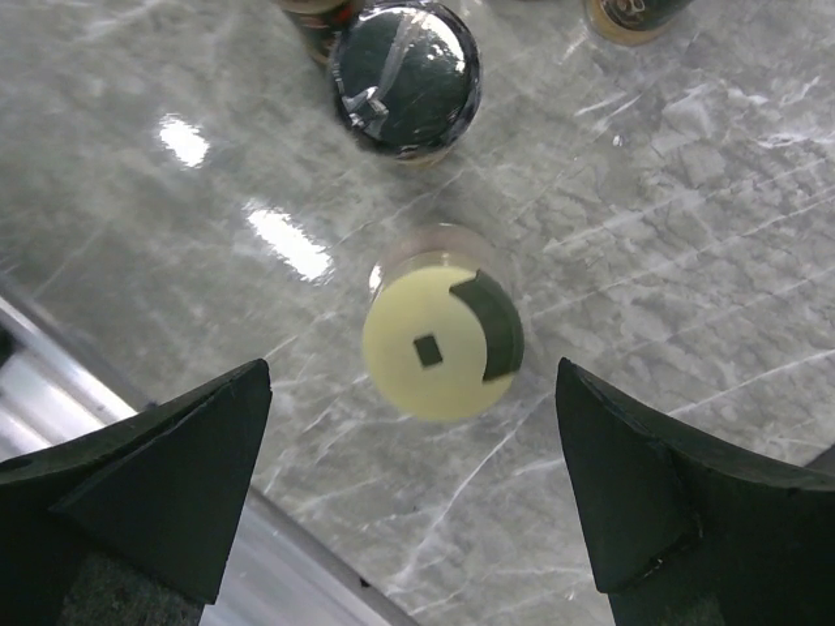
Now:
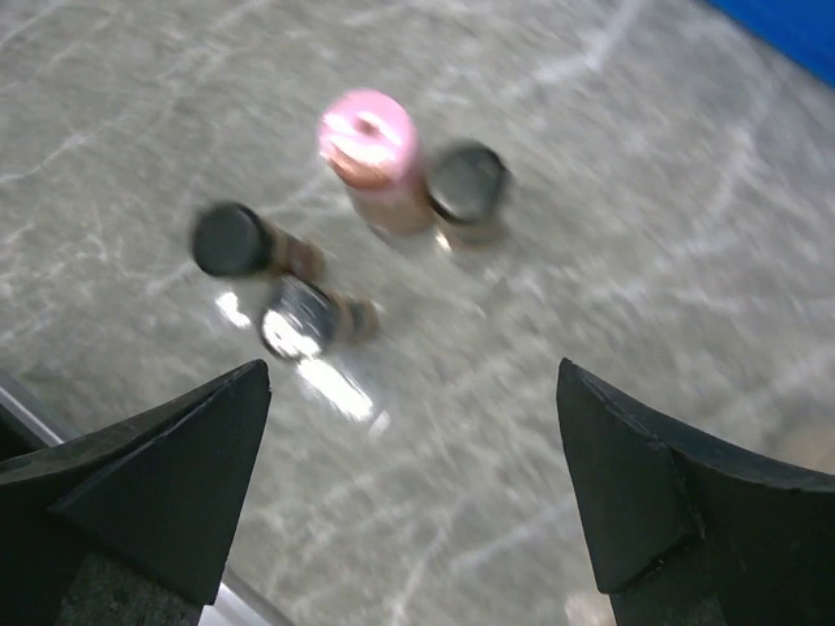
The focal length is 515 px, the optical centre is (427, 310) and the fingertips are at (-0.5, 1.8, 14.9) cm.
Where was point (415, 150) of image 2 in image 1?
out of view
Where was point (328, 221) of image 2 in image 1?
out of view
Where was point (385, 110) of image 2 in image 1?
out of view
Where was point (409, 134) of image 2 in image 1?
out of view
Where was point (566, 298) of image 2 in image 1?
[741, 137]
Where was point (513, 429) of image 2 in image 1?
[629, 313]
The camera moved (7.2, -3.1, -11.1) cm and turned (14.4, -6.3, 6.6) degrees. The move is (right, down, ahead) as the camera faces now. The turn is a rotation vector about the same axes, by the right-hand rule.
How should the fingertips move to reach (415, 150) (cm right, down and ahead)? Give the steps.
Match in image 1: out of view, so can't triangulate
Depth by eye ~ 25.9 cm
Right of the camera = (x - centre x) * depth / focal length = (415 - 427) * 25.9 / 515 = -0.6 cm
Down from the camera = (y - centre y) * depth / focal length = (150 - 310) * 25.9 / 515 = -8.0 cm
From the fingertips = (right, down, depth) - fingertips = (-0.6, -8.0, 25.9) - (-0.5, 1.8, 14.9) = (-0.1, -9.8, 11.0) cm
Between the fingers? no
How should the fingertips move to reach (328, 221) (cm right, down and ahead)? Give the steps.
Match in image 1: out of view, so can't triangulate
Depth by eye ~ 36.5 cm
Right of the camera = (x - centre x) * depth / focal length = (328 - 427) * 36.5 / 515 = -7.0 cm
Down from the camera = (y - centre y) * depth / focal length = (221 - 310) * 36.5 / 515 = -6.3 cm
From the fingertips = (right, down, depth) - fingertips = (-7.0, -6.3, 36.5) - (-0.5, 1.8, 14.9) = (-6.5, -8.1, 21.6) cm
Between the fingers? no
